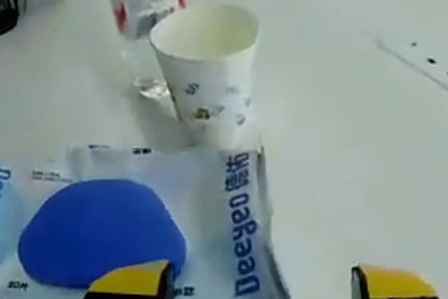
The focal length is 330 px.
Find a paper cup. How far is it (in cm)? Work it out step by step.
Location: (206, 41)
Opposite edges: (205, 5), (205, 143)
Span in the image = 143 − 5 = 138 px
Actual span ≈ 9.8 cm
Distance = focal length × actual span ÷ span in the image = 330 × 9.8 ÷ 138 = 23.4 cm
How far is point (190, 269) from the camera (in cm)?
16.1
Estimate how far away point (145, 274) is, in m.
0.10
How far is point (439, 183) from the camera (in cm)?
20.7
